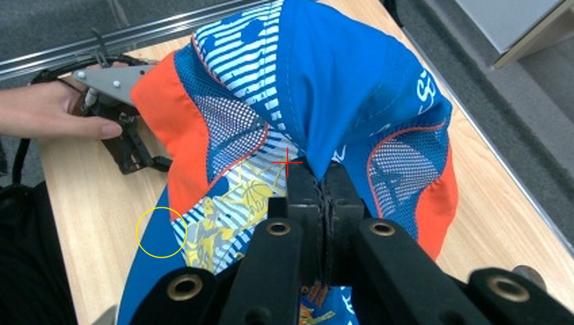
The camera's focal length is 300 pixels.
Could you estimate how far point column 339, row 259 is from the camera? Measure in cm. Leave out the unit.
7.9

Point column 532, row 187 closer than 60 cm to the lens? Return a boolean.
False

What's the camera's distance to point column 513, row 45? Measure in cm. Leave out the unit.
121.8

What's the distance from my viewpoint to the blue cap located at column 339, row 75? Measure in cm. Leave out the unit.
9.8

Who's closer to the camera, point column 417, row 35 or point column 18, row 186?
point column 18, row 186

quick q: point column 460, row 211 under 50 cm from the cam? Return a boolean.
True

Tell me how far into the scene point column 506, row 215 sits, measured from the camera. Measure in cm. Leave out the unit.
42.0

